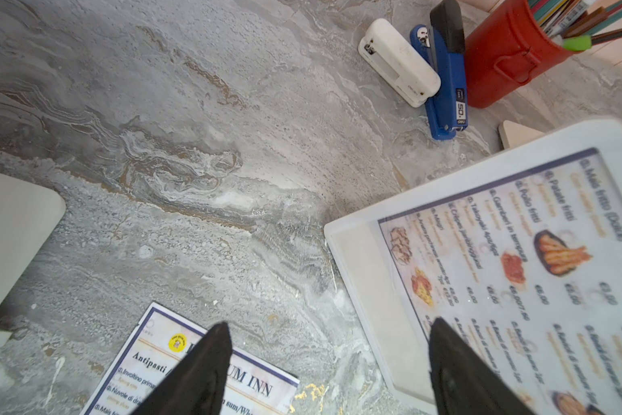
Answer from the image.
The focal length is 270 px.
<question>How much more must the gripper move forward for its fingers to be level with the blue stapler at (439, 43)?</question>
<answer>293 millimetres</answer>
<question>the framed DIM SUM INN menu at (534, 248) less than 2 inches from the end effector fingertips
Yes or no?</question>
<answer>no</answer>
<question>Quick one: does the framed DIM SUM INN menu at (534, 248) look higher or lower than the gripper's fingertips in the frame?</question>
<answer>higher</answer>
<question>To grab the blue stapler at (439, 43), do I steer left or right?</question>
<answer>right</answer>
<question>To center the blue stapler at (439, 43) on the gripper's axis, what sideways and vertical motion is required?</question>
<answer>right: 131 millimetres; up: 76 millimetres</answer>
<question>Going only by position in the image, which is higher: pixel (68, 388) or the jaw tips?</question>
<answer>the jaw tips</answer>
